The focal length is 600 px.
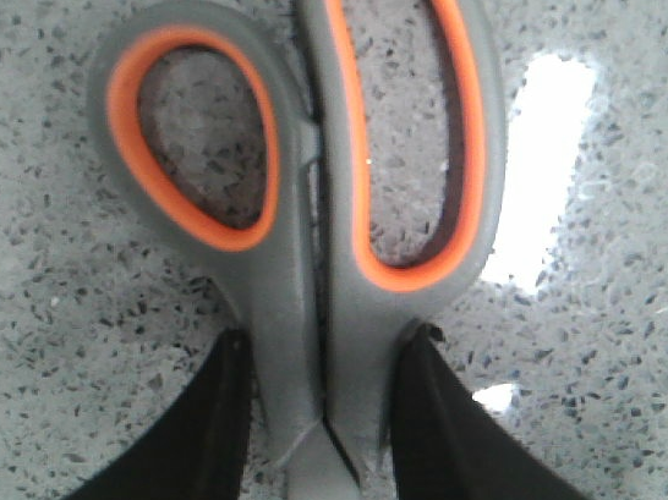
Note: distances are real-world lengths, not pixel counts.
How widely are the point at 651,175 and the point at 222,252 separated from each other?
3.33 inches

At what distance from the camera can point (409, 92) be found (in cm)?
11.8

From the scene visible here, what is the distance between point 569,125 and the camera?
11.8 cm

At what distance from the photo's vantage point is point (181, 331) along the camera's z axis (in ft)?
0.423

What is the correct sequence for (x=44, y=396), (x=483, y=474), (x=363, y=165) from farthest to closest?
(x=44, y=396), (x=363, y=165), (x=483, y=474)

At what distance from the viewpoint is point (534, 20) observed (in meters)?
0.114

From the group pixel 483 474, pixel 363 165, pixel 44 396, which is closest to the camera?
pixel 483 474

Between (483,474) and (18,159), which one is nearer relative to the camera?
(483,474)

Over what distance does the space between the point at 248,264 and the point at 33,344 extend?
0.056m

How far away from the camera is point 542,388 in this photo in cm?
12.8

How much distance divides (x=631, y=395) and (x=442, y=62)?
7.8 centimetres

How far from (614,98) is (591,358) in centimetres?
5.2

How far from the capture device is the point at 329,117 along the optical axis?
0.106 meters

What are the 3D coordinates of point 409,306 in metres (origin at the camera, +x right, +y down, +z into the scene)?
(0.014, 0.010, 0.110)

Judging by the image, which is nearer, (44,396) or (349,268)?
(349,268)

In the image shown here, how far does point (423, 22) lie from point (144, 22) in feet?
0.172

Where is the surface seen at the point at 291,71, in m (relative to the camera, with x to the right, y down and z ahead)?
(-0.008, -0.033, 0.109)

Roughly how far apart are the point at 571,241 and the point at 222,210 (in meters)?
0.071

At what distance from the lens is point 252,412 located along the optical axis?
100mm

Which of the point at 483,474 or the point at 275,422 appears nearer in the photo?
the point at 483,474

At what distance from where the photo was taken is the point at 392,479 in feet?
0.436

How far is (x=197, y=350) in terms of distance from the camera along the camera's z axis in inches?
5.10

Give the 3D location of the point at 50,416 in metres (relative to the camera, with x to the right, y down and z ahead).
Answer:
(-0.061, 0.036, 0.134)
